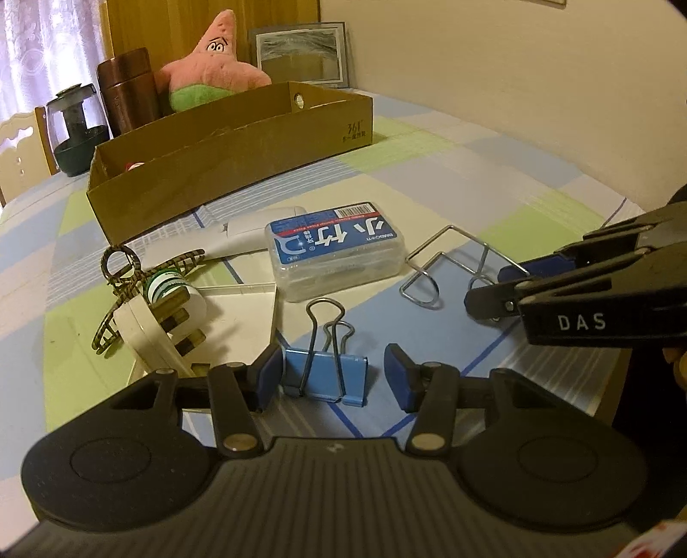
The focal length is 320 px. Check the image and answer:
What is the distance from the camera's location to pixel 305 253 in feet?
0.624

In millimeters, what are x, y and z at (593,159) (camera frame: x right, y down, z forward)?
(372, -164, 328)

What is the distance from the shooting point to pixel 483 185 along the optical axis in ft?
1.019

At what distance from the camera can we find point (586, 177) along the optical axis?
1.111 ft

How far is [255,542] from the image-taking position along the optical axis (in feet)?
0.114

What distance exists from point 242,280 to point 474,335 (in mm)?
160

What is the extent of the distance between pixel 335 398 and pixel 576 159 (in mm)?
471

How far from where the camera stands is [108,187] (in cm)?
22.5

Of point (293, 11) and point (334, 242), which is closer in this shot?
point (334, 242)

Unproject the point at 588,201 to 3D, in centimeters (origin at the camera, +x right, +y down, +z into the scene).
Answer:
(30.4, -8.6, 28.9)

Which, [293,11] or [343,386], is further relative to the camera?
[293,11]

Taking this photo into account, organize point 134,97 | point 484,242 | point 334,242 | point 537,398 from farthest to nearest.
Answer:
point 134,97 → point 484,242 → point 334,242 → point 537,398

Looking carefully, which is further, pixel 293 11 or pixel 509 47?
pixel 293 11

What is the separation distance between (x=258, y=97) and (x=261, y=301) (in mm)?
409

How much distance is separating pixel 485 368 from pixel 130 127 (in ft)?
2.086

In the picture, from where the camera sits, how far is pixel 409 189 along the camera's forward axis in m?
0.305

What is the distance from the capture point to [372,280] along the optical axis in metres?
0.210

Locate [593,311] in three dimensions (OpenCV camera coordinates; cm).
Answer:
(8.5, 1.3, 7.9)

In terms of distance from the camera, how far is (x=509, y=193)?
298 millimetres

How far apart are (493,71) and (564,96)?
0.127 m

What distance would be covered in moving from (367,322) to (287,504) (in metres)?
0.148

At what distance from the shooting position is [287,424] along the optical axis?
0.145 metres

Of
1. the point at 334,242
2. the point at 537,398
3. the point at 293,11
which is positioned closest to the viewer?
the point at 537,398
